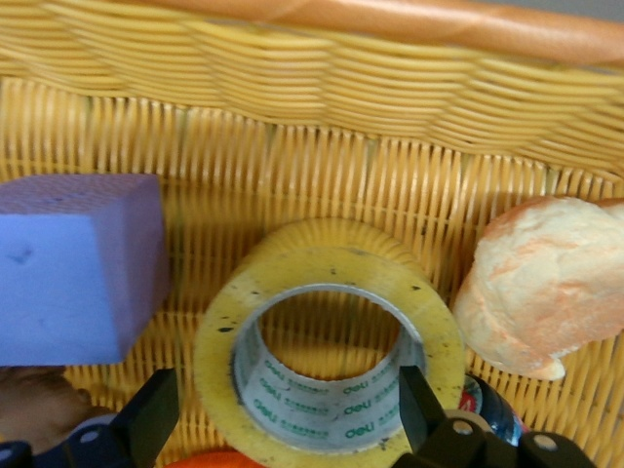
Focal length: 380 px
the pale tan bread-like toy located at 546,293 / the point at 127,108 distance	19.2 centimetres
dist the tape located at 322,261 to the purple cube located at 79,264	8.5 centimetres
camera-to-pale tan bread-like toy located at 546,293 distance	14.0 centimetres
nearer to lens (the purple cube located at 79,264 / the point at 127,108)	the purple cube located at 79,264
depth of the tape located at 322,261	14.1 centimetres
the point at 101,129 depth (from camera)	17.2 centimetres
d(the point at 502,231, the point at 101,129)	18.1 centimetres
